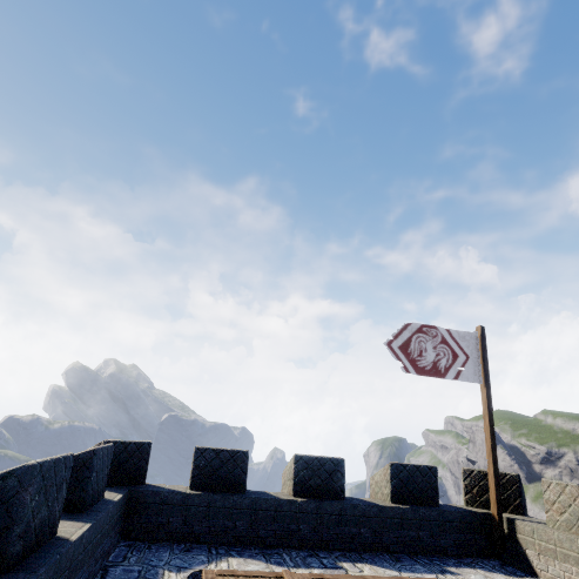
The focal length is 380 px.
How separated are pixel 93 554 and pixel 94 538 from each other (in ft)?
0.98

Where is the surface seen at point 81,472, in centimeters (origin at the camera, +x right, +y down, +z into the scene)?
(-339, 302, 575)

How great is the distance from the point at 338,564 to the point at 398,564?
1438 mm

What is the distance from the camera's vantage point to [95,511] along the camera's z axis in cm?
577

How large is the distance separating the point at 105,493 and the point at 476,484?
9.38 metres

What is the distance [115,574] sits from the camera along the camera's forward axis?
5.91 m

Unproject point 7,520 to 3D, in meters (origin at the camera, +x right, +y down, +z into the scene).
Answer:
(-2.76, 2.28, 3.37)

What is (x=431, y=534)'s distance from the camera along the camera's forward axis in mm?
9177

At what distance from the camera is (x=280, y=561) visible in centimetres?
743

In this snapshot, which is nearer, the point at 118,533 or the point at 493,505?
the point at 118,533

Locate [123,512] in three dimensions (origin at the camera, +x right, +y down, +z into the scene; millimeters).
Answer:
(-3546, 4812, 7557)

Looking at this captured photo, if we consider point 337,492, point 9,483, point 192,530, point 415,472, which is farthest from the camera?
point 415,472

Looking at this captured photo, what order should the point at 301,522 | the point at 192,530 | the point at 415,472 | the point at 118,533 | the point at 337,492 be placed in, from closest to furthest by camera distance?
the point at 118,533
the point at 192,530
the point at 301,522
the point at 337,492
the point at 415,472

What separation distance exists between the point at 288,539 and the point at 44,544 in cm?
589

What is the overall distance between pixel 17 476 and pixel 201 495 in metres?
5.60

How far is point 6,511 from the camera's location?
11.1ft

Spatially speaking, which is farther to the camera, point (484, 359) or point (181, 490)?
point (484, 359)

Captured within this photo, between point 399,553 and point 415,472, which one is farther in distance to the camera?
point 415,472

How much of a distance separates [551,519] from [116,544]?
30.8 feet

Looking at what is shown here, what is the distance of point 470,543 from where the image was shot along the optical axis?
30.6 feet

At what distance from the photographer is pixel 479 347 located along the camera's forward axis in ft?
35.3

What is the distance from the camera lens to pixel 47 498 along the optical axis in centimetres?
402

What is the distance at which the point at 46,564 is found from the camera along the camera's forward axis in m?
3.56
